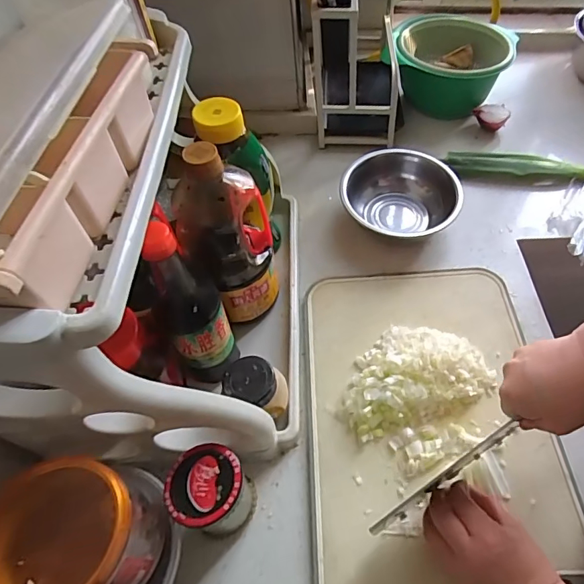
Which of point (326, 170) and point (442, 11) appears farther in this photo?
point (442, 11)

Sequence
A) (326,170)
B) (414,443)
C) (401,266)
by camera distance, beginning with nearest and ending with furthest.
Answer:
1. (414,443)
2. (401,266)
3. (326,170)

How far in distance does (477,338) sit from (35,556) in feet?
1.610

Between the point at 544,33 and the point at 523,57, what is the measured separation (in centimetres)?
7.0

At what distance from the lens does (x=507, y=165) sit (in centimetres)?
72.2

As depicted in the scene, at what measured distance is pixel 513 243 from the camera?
665 millimetres

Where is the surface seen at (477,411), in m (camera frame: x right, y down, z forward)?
(0.223, 0.141, 0.529)

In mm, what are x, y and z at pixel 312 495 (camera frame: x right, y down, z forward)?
(27, 217, 518)

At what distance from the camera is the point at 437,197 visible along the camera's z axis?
0.658 metres

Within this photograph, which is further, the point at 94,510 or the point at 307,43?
the point at 307,43

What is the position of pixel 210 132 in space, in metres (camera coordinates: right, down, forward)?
(-0.086, -0.175, 0.493)

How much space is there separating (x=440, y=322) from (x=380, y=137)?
0.376 m

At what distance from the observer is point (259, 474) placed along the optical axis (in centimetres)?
52.6

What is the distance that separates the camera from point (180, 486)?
423mm

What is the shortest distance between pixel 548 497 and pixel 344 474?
22.1 centimetres

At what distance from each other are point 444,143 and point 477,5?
501 mm

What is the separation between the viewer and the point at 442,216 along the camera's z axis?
2.089 feet

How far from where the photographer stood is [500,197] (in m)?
0.726

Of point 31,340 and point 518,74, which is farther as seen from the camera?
point 518,74

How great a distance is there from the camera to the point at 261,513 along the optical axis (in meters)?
0.509

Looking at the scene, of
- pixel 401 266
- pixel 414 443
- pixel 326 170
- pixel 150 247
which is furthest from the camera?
pixel 326 170

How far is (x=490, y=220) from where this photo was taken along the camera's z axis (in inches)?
27.49

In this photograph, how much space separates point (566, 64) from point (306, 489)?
1.067m
